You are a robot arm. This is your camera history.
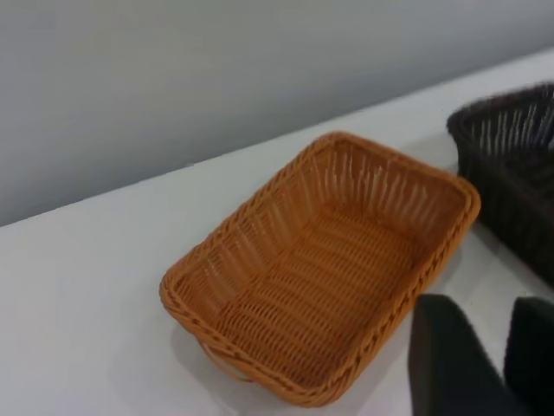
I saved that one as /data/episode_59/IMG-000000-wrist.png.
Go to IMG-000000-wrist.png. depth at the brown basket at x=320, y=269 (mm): 605
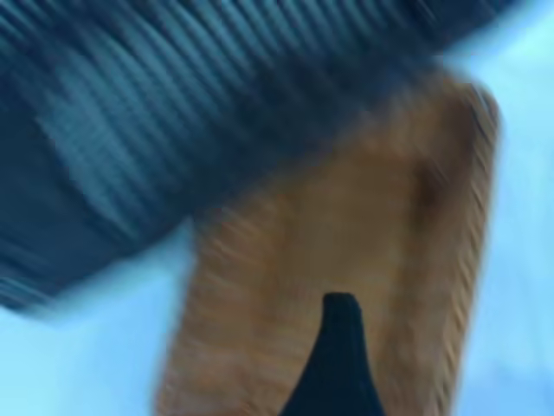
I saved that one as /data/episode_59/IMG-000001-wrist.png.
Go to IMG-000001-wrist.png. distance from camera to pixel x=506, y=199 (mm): 464
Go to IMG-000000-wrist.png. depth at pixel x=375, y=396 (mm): 510
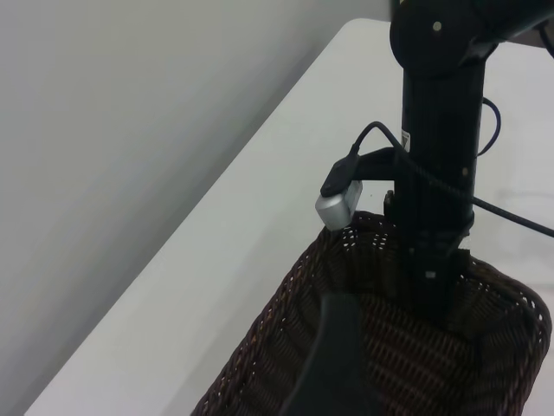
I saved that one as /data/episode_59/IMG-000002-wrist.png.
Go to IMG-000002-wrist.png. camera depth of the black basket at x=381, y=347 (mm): 583
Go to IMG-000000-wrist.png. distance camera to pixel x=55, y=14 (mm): 625
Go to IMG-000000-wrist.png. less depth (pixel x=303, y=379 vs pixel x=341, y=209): pixel x=303, y=379
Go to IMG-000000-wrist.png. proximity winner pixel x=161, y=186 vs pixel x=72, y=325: pixel x=72, y=325
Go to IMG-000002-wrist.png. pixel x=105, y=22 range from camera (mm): 610
